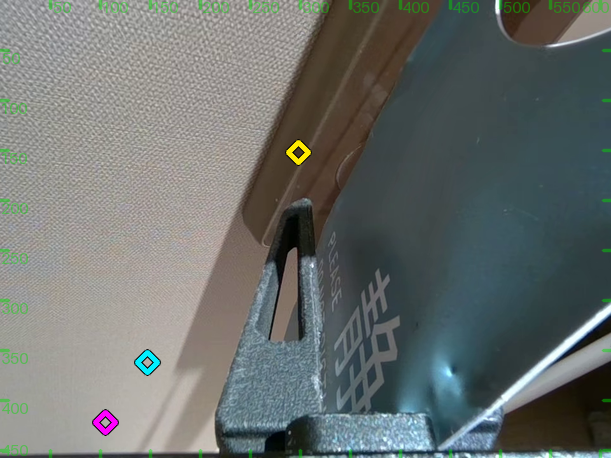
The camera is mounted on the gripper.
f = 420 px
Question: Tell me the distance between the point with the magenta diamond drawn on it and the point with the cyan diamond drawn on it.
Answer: approx. 4.4 inches

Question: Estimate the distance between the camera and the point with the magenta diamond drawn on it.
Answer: approx. 13.5 inches

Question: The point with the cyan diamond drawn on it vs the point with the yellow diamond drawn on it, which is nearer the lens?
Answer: the point with the yellow diamond drawn on it

